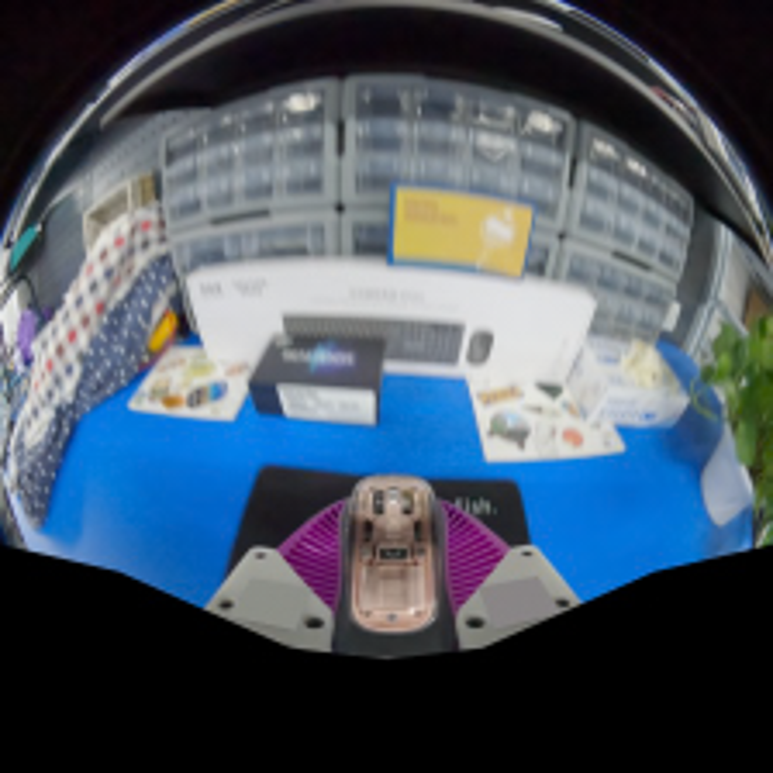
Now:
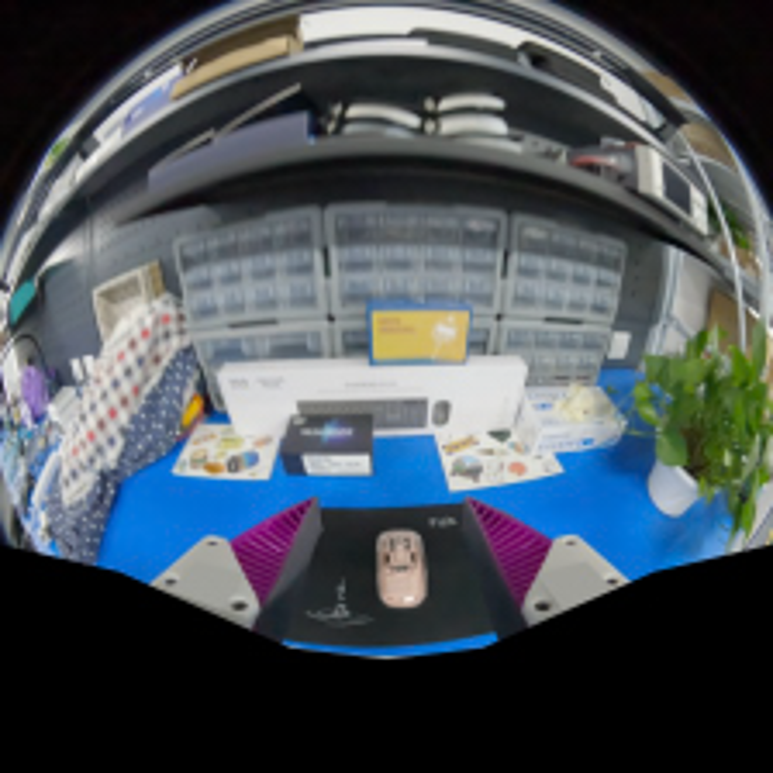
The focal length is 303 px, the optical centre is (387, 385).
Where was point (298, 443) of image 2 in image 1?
[277, 370]
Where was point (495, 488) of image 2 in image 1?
[544, 461]
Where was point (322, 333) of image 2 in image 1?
[327, 226]
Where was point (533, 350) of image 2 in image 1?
[595, 288]
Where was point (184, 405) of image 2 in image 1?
[152, 324]
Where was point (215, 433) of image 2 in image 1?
[185, 358]
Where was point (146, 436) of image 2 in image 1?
[105, 362]
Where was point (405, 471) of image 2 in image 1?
[424, 423]
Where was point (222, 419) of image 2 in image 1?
[196, 341]
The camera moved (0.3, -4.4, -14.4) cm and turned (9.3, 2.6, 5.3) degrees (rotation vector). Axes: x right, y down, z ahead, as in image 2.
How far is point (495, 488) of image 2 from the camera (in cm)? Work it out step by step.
Match in image 1: (544, 461)
Lens distortion: too large to triangulate
Depth by eye ~ 43.0 cm
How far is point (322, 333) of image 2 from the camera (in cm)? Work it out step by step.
Match in image 1: (327, 226)
Lens distortion: too large to triangulate
Depth by eye ~ 50.5 cm
